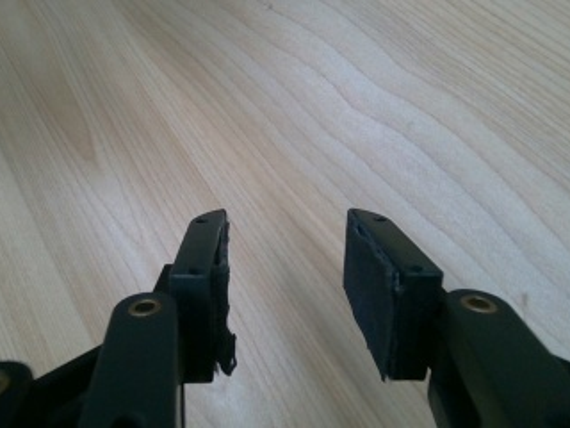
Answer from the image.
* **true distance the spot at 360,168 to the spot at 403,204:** 22 millimeters.
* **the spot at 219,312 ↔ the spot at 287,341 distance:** 73 millimeters.
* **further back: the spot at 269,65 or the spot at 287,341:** The spot at 269,65.
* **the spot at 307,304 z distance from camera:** 146 millimeters.
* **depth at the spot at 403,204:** 153 millimeters.
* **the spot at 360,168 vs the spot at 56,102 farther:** The spot at 56,102.
